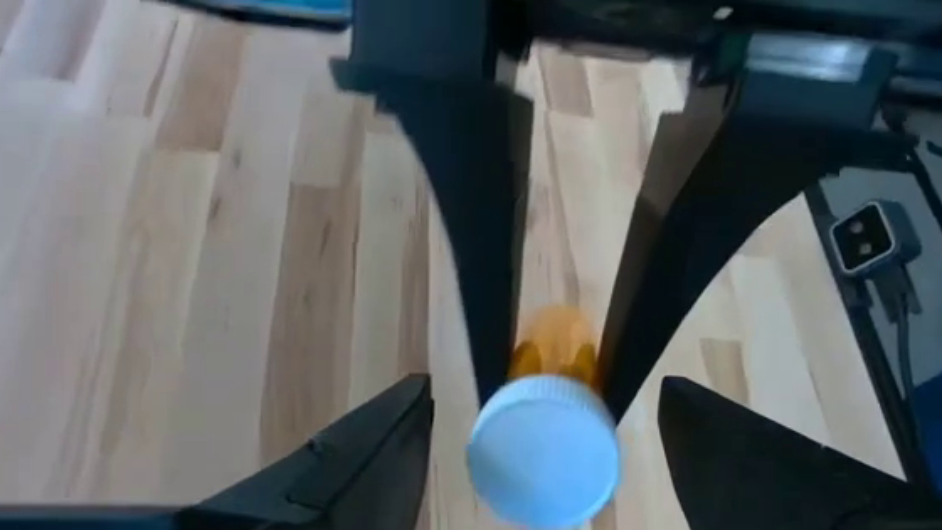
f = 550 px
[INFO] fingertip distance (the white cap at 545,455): 24 millimetres.
